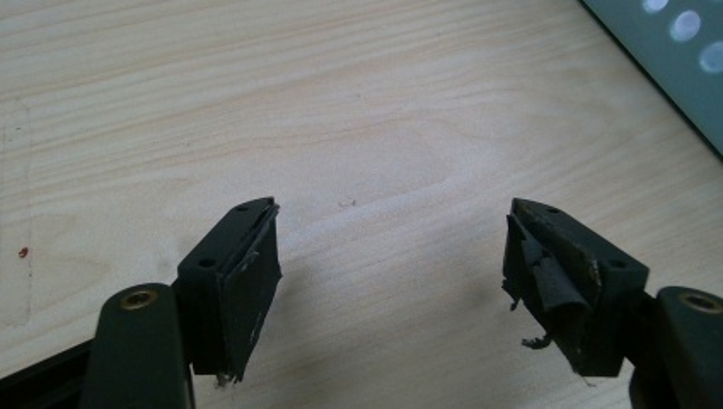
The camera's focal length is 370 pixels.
<question>What's the camera depth reading for pixel [428, 82] (millimeters)? Roughly is fine. Digits only.</question>
<answer>153</answer>
<question>How far apart are pixel [428, 82] and pixel [123, 96] in real space, point to point (millimeters)? Roughly is fine. Digits only.</question>
<answer>125</answer>
<question>Can you tell how far pixel [137, 133] is from the camera (millimeters)? Roughly is fine. Digits only.</question>
<answer>142</answer>
<question>how far between pixel [544, 72] and pixel [491, 109]
(Unit: millimeters) Roughly is fine. Digits only.</question>
<answer>32</answer>
<question>What's the distance from my viewpoint to pixel [323, 159] (millimeters)? Roughly is fine. Digits only.</question>
<answer>138</answer>
<question>Which has the lower depth value, pixel [544, 72] or pixel [435, 210]?</question>
<answer>pixel [435, 210]</answer>
